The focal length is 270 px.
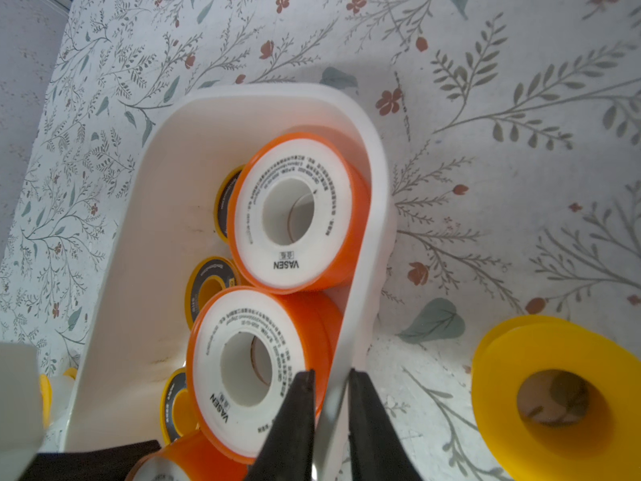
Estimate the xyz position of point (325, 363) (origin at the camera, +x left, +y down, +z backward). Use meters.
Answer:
(-0.003, 0.051, -0.121)

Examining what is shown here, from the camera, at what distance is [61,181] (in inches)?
15.61

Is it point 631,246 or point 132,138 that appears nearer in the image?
point 631,246

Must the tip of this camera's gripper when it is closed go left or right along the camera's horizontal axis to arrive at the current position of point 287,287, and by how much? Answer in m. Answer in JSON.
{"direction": "left", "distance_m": 0.019}

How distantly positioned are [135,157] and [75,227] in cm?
13.6

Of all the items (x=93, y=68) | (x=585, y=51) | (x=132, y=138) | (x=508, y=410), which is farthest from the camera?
(x=93, y=68)

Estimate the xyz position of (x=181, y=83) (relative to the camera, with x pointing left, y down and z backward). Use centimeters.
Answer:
(14.4, -15.2, -28.3)

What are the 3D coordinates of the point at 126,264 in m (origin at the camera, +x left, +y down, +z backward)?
(0.121, 0.014, -0.173)

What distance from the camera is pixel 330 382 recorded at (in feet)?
0.300

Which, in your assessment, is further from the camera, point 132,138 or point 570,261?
point 132,138

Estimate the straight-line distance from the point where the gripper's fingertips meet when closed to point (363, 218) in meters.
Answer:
0.063

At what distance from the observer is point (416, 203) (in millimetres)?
151

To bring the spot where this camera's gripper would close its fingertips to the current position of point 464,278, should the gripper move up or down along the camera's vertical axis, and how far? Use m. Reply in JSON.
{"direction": "up", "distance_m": 0.031}

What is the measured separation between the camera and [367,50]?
0.180 metres

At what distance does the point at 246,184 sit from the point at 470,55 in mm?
142

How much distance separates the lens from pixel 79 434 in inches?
6.48

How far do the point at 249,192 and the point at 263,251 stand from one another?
0.103 ft

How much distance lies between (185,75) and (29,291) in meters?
0.368

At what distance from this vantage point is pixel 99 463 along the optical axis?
136mm

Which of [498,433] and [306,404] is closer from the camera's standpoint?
[306,404]

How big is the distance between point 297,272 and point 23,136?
697mm

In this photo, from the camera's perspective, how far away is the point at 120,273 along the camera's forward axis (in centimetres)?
17.1

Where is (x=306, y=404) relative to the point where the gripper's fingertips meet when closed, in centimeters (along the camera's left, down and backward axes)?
(0.8, -0.4, 1.7)

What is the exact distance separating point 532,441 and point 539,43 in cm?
17.0

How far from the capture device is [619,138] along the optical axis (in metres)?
0.112

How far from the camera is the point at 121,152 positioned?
0.324 m

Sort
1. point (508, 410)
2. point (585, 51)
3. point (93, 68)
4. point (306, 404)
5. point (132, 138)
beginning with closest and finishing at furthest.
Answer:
point (306, 404)
point (508, 410)
point (585, 51)
point (132, 138)
point (93, 68)
